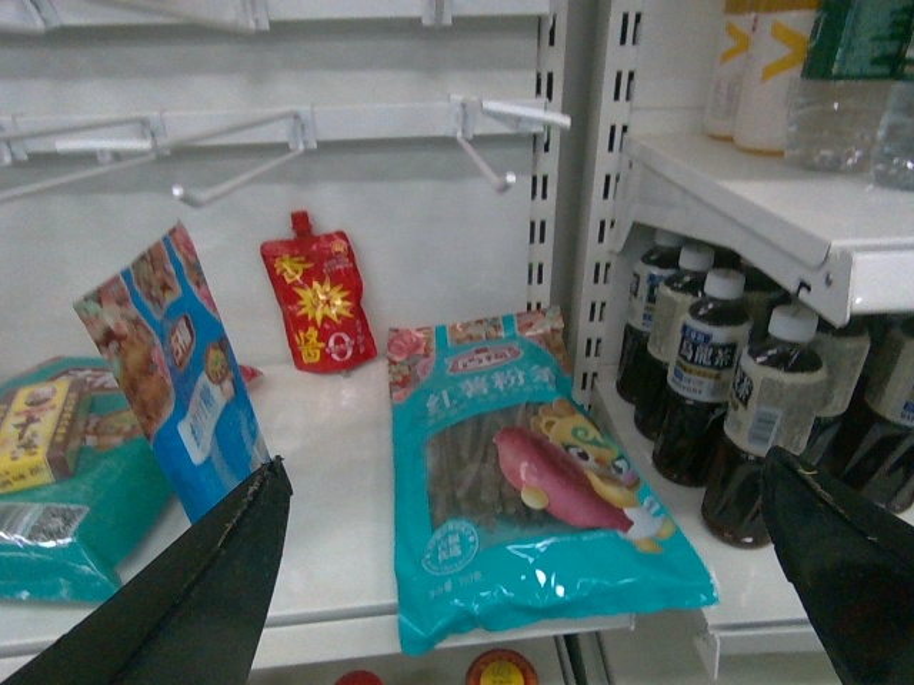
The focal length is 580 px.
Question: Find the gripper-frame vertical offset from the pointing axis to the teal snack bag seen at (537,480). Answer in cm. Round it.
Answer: It's 22 cm down in the gripper's frame.

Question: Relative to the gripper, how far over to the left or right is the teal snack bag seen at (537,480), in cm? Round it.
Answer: About 4 cm right, I think.

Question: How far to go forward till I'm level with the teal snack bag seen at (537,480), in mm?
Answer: Estimated 241 mm.

